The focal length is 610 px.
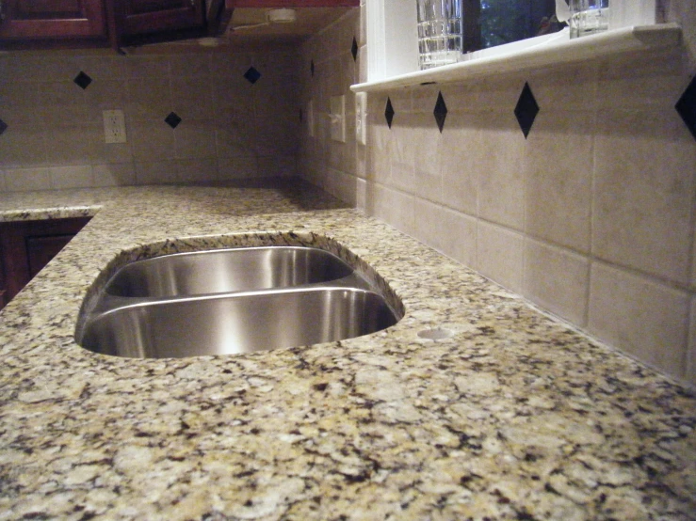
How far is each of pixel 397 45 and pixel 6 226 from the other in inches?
54.9

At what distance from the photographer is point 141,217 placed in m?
1.71

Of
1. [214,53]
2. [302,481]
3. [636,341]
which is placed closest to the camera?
[302,481]

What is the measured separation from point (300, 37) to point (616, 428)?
1918 mm

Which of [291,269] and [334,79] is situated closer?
[291,269]

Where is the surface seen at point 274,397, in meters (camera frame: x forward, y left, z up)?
(0.59, 0.07, -0.13)

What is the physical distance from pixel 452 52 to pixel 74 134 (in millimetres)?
1847

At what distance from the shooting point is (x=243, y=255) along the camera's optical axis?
4.76 feet

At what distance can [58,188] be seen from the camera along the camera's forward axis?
2.47m

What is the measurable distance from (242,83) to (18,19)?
0.85 m

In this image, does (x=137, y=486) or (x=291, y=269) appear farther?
(x=291, y=269)

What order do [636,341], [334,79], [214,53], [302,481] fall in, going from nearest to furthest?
[302,481] → [636,341] → [334,79] → [214,53]

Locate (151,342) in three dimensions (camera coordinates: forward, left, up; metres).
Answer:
(1.10, 0.35, -0.15)

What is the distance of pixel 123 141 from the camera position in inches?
99.0

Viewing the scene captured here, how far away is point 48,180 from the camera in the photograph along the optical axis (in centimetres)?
246

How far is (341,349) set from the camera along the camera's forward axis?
72cm

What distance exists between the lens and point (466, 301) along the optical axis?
879 millimetres

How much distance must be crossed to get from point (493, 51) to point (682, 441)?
828 mm

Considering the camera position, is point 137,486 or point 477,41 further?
point 477,41

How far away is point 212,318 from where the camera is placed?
3.72 ft

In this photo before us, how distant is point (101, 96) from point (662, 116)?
2351 millimetres

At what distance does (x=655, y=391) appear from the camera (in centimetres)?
58

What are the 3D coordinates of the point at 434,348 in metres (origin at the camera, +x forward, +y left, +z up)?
(0.71, -0.10, -0.10)
